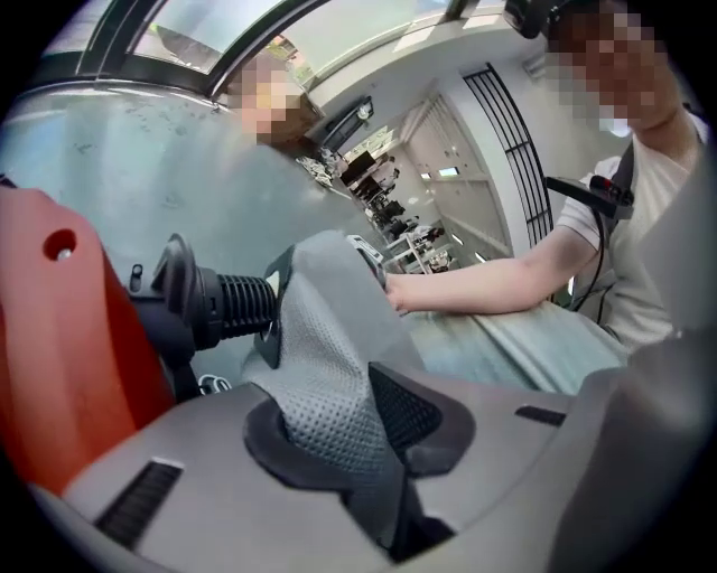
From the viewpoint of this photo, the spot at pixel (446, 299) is 31.9 cm away.
